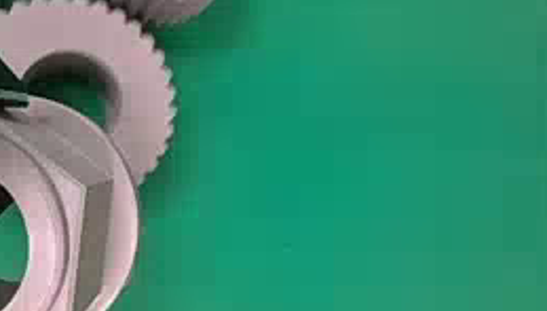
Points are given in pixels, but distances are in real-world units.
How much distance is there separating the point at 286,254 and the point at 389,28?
20.0 centimetres

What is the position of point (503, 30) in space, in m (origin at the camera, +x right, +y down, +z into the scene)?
(0.211, -0.116, 0.451)

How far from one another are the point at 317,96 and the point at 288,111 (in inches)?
1.13

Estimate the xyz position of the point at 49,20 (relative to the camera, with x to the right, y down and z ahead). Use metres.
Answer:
(-0.109, -0.066, 0.207)

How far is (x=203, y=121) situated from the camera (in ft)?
0.966

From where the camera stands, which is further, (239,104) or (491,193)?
(491,193)

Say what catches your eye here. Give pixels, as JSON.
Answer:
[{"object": "ribbed ring", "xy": [146, 85]}, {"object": "gray flanged nut", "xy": [102, 240]}]

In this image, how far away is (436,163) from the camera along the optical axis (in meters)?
0.396

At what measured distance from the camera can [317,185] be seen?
1.101ft

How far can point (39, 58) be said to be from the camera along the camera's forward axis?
0.676ft

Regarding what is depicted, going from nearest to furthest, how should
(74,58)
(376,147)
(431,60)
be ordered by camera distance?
(74,58)
(376,147)
(431,60)

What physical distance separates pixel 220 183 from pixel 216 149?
0.073 ft

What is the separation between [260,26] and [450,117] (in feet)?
0.623

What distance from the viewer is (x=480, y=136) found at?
42.5 centimetres

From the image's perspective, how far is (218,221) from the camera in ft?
0.970

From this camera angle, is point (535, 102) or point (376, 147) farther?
point (535, 102)

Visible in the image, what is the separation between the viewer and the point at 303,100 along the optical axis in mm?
334

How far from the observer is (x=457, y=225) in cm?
40.4
